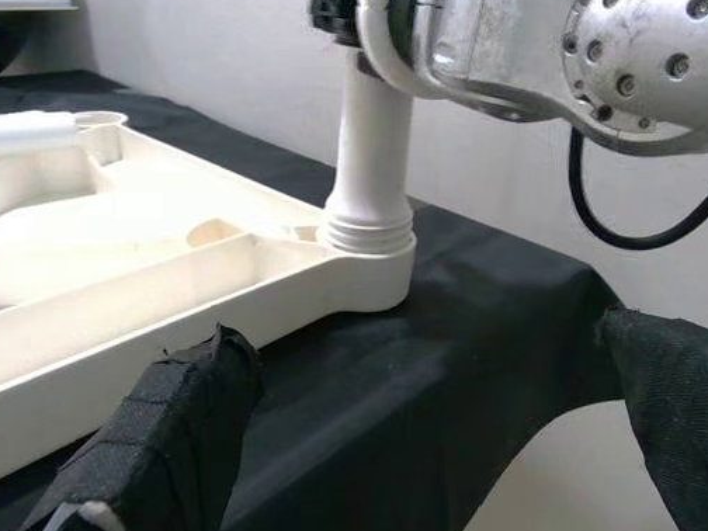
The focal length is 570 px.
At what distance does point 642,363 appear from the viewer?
89 mm

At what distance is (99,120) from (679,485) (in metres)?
0.496

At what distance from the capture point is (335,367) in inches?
10.99

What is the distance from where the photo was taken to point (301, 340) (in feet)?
0.981

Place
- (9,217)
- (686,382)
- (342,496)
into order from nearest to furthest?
(686,382), (342,496), (9,217)

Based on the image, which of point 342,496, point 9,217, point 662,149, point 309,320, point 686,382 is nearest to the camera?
point 686,382

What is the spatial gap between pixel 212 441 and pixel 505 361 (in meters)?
0.270

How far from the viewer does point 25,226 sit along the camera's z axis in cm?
38.0

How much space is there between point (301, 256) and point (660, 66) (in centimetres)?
20.4

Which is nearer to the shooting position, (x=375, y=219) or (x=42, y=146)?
(x=375, y=219)

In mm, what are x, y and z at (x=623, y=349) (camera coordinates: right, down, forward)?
(47, 15, 95)

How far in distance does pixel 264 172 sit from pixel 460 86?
13.79 inches

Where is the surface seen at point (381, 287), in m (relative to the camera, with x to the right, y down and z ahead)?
(0.016, 0.014, 0.325)

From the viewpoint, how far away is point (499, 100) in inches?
8.34

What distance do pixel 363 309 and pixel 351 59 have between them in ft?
0.442

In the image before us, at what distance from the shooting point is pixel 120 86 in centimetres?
81.1

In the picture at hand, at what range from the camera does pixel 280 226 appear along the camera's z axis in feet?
1.199

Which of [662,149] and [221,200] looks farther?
[221,200]

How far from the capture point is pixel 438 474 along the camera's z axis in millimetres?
288

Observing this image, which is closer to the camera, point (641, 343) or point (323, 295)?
point (641, 343)

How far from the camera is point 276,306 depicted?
0.280 metres

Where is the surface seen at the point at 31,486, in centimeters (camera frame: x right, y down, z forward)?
(-11.2, 7.7, 20.1)

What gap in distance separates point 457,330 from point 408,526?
0.107m
